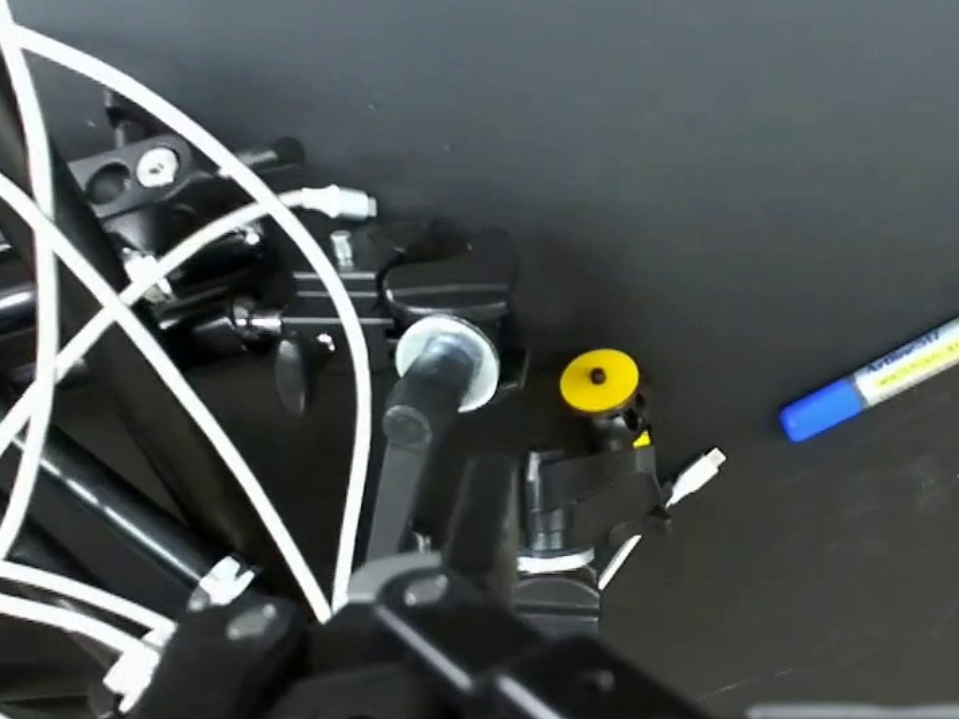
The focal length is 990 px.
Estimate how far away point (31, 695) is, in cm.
45.1
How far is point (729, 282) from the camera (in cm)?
44.4
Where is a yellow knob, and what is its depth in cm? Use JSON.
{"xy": [601, 376], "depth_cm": 42.0}
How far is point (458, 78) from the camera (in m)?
0.40
